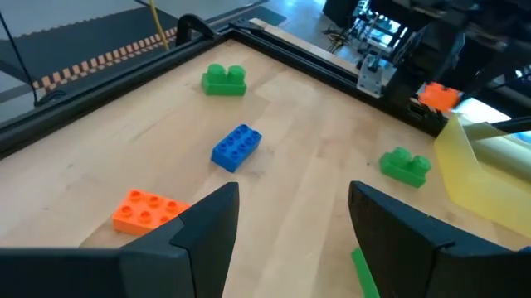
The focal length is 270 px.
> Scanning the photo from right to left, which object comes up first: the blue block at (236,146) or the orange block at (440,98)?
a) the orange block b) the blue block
a) the orange block
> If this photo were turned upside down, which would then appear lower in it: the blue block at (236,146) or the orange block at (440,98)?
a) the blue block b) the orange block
b) the orange block
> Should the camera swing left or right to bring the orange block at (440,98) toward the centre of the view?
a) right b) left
a) right
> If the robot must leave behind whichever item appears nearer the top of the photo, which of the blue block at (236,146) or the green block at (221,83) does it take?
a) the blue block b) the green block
a) the blue block
